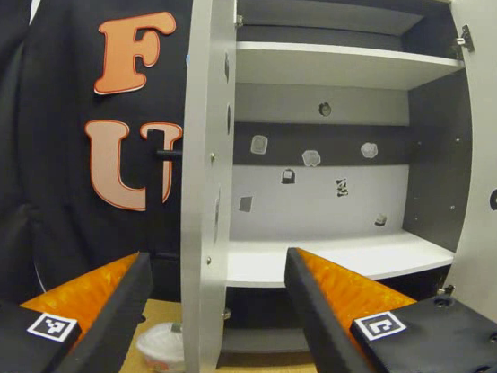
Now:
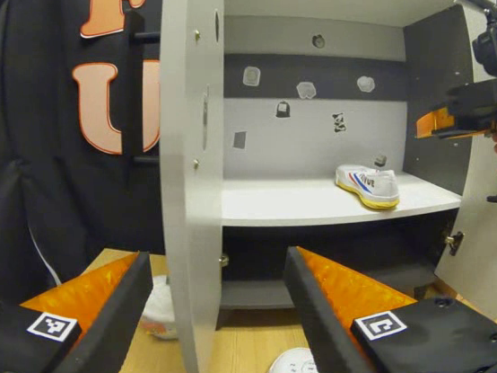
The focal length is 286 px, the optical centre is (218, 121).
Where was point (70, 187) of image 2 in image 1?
[77, 234]
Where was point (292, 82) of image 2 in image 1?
[297, 150]
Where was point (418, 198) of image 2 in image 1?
[414, 257]
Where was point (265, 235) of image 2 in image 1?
[265, 294]
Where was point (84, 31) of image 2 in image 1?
[98, 87]
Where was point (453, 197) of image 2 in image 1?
[447, 255]
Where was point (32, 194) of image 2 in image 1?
[39, 238]
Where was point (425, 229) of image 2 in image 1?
[418, 286]
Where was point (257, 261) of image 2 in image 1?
[256, 316]
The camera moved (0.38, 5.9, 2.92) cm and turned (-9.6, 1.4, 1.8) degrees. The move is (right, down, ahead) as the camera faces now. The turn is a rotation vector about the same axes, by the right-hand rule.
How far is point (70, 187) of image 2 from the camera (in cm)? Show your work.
Same point in image 1: (77, 234)
Lens distortion: too large to triangulate
Estimated depth: about 83.9 cm
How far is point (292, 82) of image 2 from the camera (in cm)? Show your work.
Same point in image 1: (297, 150)
Lens distortion: too large to triangulate
Estimated depth: about 67.4 cm
